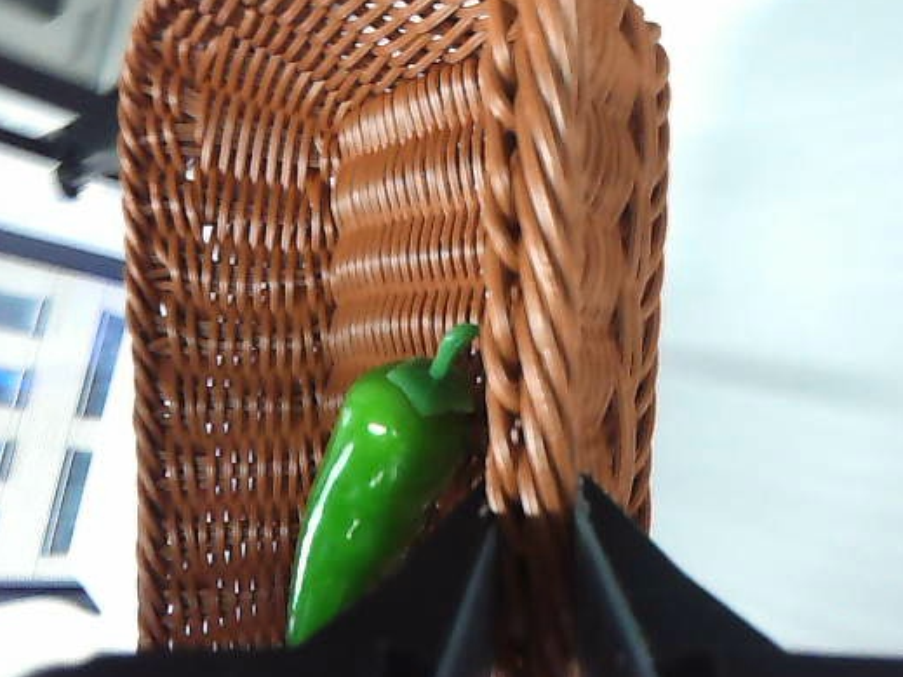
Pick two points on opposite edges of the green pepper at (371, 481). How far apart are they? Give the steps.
Physical size ≈ 3.2 cm
Opposite edges: (320, 463), (437, 504)
Size in the image = √((437 - 320)² + (504 - 463)²) = 124 px
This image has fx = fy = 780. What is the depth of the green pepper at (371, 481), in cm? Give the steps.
Depth = focal length × physical size / size in the image = 780 × 3.2 / 124 = 20.1 cm
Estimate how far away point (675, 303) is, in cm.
34.4
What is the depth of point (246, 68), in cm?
25.3
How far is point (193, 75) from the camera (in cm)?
25.0
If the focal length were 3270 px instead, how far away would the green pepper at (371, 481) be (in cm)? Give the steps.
Depth = focal length × physical size / size in the image = 3270 × 3.2 / 124 = 84.4 cm
